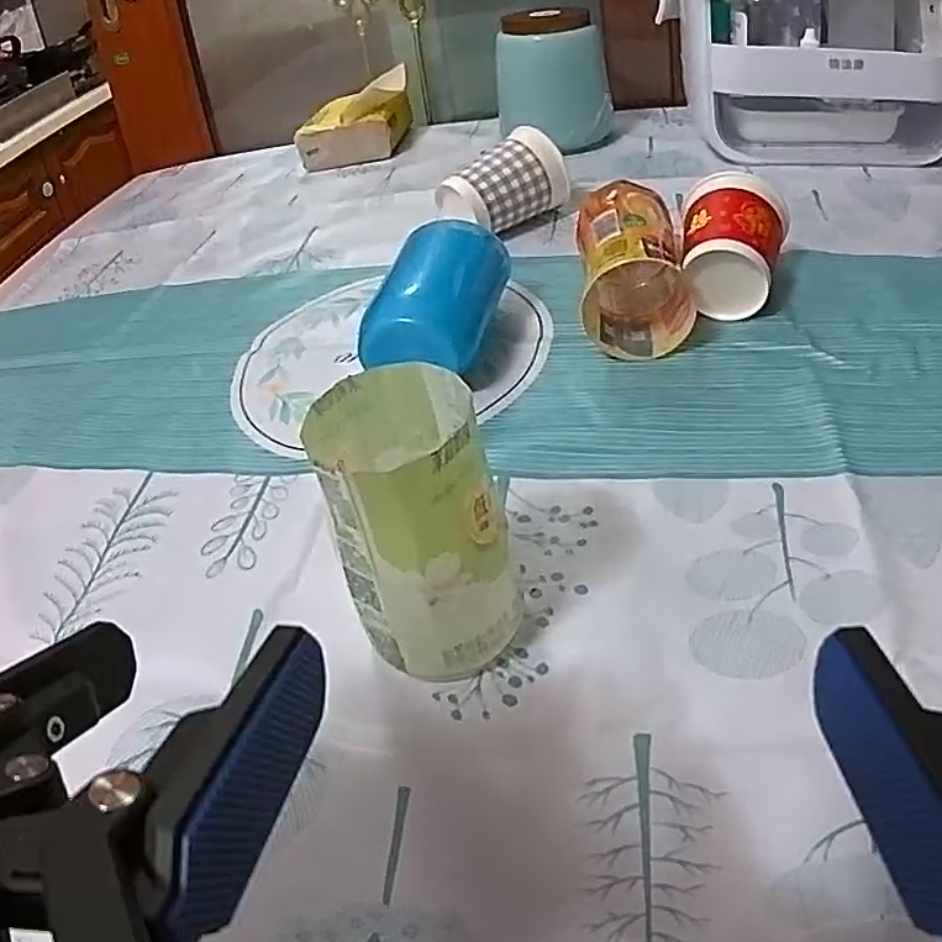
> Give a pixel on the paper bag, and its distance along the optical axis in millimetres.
I can't spot any paper bag.
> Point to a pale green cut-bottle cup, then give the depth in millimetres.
419,526, 227 millimetres
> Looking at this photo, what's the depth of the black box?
I'd need a view that shows the black box, and this one doesn't.
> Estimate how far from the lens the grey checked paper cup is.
533 millimetres
